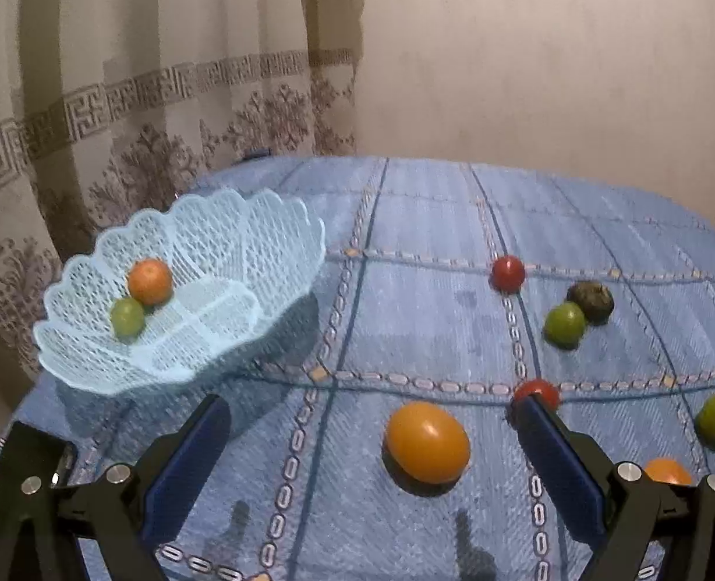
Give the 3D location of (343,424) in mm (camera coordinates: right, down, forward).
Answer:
(-8, 70, 181)

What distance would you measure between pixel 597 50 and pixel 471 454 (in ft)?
3.971

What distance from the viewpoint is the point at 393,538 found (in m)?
0.133

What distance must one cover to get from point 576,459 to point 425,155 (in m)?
1.141

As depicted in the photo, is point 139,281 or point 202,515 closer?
point 202,515

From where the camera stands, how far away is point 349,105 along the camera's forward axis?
39.61 inches

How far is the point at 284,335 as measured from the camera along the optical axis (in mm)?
233

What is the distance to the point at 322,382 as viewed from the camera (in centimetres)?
20.3

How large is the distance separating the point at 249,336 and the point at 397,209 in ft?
0.830

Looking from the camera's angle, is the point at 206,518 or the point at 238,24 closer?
the point at 206,518

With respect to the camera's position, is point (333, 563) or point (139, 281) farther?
point (139, 281)

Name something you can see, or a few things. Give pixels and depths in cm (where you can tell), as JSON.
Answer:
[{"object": "dark wrinkled brown fruit", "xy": [590, 300], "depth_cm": 22.9}, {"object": "small green fruit", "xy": [127, 317], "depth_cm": 21.8}, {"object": "patterned beige curtain", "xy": [84, 119]}]

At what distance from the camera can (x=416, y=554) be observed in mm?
126

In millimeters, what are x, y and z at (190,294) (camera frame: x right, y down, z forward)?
(-134, 3, 267)

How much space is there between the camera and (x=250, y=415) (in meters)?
0.185

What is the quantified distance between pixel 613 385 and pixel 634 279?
146mm

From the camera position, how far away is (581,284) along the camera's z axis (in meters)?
0.241

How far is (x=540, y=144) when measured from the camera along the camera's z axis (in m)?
0.970
